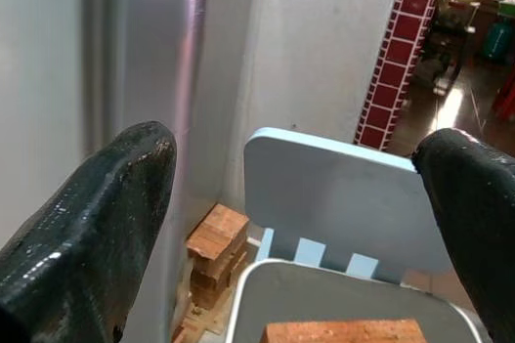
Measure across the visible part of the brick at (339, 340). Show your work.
Real size ≈ 20.8 cm
Edges: (261, 340), (425, 340)
Apparent size = 425 − 261 = 164 px
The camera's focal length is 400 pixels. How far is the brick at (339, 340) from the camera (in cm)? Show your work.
Distance = focal length × real size ÷ apparent size = 400 × 20.8 ÷ 164 = 50.7 cm
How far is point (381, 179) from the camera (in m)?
0.575
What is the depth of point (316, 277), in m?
0.631
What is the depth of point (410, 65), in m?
0.849
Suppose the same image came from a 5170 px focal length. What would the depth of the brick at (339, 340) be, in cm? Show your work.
Distance = focal length × real size ÷ apparent size = 5170 × 20.8 ÷ 164 = 655.7 cm
